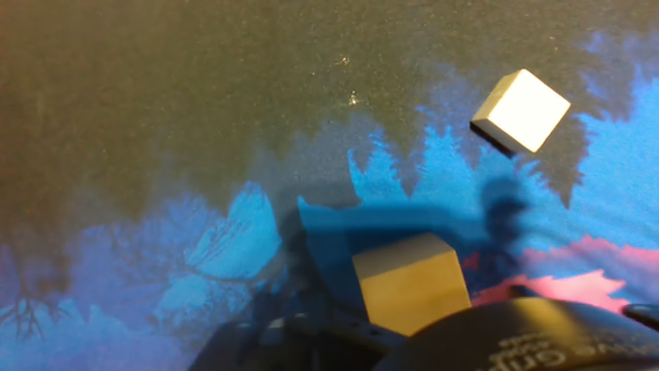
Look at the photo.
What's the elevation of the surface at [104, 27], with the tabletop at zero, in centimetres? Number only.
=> 0.0
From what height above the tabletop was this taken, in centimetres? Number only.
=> 26.4
